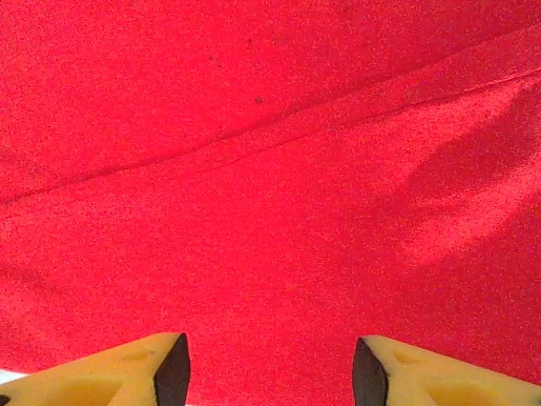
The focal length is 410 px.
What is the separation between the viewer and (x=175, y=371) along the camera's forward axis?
0.083m

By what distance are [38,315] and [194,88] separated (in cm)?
18.5

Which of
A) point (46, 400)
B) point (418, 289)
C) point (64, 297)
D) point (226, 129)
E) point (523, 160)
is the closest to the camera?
point (46, 400)

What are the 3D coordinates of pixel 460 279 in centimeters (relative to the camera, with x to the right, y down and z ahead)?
(6.5, 2.6, 14.1)

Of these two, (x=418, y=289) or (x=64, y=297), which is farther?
(x=64, y=297)

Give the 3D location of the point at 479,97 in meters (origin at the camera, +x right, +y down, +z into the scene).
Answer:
(0.066, -0.033, 0.130)

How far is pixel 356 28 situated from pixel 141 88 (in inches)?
4.04

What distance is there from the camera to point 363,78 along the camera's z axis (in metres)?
0.145

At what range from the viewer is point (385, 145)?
14.6 centimetres

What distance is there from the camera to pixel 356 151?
150 mm

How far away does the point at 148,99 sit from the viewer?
0.626 feet

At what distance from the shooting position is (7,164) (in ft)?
0.817

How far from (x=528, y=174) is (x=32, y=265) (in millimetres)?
265

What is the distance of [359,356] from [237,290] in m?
0.101

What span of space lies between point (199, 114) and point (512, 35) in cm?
11.8

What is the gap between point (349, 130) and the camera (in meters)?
0.150

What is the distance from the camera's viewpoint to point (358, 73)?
146 millimetres

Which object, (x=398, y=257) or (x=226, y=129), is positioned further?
(x=226, y=129)

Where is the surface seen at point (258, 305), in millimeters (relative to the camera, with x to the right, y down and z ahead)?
(-5, 45, 181)

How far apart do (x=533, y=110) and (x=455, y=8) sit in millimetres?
39

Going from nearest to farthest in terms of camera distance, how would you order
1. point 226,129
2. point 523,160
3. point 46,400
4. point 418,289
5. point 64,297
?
point 46,400
point 523,160
point 418,289
point 226,129
point 64,297

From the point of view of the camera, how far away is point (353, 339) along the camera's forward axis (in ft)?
0.535

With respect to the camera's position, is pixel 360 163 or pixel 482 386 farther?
pixel 360 163
